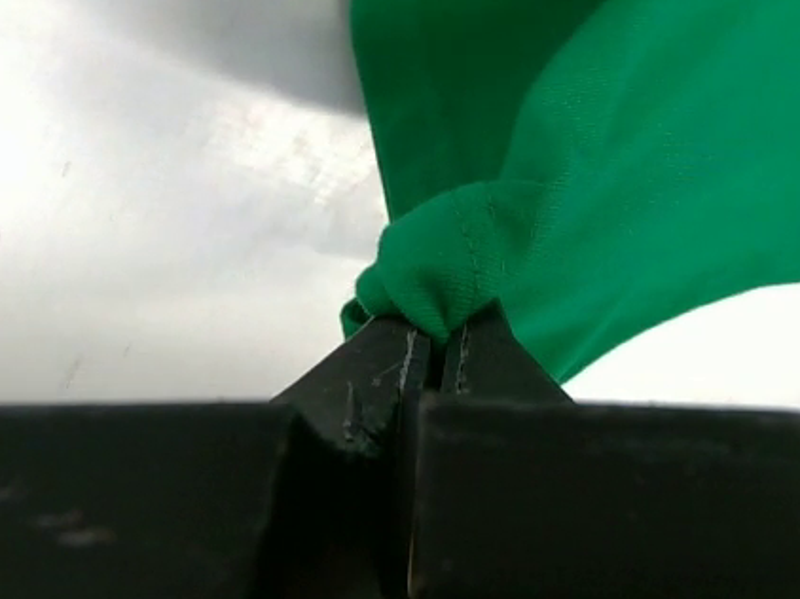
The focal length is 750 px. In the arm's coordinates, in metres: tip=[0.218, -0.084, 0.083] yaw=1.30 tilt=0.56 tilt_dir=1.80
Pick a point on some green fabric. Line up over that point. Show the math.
Green fabric: at (719, 12)
Spot straight below the gripper: (331, 119)
Gap right in the picture ≈ 0.115 m
Gap up in the picture ≈ 0.017 m
Picture right, in the arm's axes = (cos(yaw), sin(yaw)) = (cos(1.30), sin(1.30)) = (0.267, 0.964)
Picture up, in the arm's axes = (-sin(yaw), cos(yaw)) = (-0.964, 0.267)
Move = gap right × picture right + gap up × picture up = 0.115 × (0.267, 0.964) + 0.017 × (-0.964, 0.267) = (0.014, 0.115) m
New position = tip + move = (0.218, -0.084) + (0.014, 0.115) = (0.232, 0.031) m
Length of the move = √(0.014² + 0.115²) = 0.116 m
Lined up before moving (within 0.02 m)? 0.116 ≥ 0.02, so no
